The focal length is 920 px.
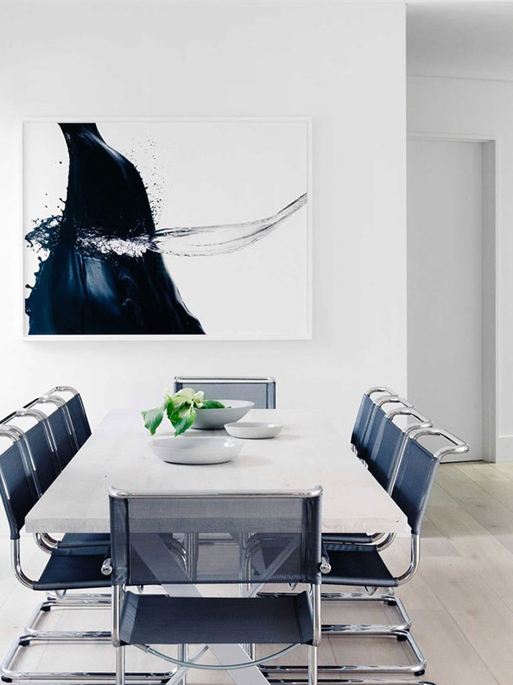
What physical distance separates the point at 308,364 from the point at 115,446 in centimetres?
183

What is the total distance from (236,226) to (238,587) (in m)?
2.00

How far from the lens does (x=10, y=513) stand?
2441 millimetres

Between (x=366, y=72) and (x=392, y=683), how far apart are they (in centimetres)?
301

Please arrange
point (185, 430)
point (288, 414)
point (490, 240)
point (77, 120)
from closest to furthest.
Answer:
1. point (185, 430)
2. point (288, 414)
3. point (77, 120)
4. point (490, 240)

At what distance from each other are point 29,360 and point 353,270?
1.67 metres

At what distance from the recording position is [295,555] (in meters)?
1.97

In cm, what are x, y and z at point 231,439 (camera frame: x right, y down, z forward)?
(-8, 31, 289)

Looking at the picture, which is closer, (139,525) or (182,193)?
(139,525)

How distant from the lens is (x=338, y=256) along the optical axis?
4.61 meters

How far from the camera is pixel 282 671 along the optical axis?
285cm

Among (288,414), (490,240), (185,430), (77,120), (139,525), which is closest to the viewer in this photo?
(139,525)

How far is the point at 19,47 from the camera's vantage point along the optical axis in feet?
15.0

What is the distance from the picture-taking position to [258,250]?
4.58 meters

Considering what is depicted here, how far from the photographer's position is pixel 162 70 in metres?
4.57

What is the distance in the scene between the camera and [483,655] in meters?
3.00

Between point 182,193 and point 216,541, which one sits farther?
point 182,193

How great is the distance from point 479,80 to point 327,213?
2520 mm

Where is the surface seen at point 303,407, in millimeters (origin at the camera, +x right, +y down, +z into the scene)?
(238, 328, 4648)

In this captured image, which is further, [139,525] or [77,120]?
[77,120]

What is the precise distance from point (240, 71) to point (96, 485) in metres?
2.81

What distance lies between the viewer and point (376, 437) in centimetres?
328

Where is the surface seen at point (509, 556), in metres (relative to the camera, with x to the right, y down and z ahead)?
(1.16, 0.98, 4.18)
